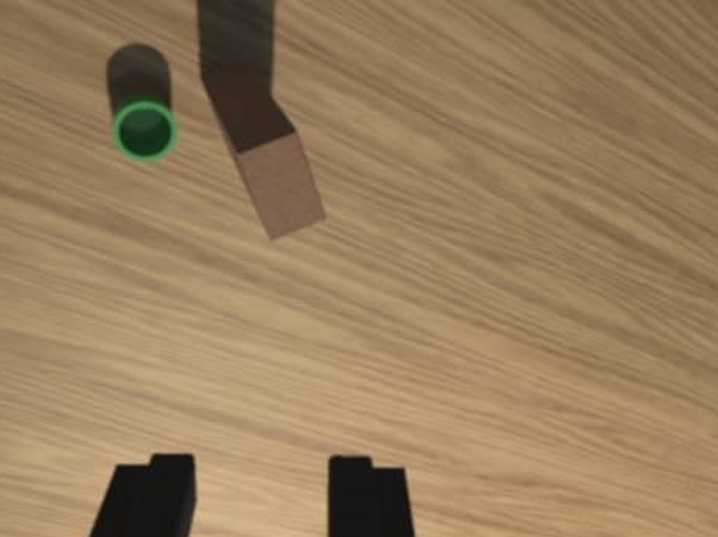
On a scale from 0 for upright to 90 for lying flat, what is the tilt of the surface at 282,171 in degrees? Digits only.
90

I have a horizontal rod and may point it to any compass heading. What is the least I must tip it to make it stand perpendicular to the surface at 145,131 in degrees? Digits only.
90

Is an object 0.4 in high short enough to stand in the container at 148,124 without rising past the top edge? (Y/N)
Y

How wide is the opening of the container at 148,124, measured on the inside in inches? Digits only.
1.2

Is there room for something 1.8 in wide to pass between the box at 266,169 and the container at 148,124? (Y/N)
N

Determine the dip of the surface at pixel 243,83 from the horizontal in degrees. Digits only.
90

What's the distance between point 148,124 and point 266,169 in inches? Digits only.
5.6

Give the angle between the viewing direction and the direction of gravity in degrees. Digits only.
34

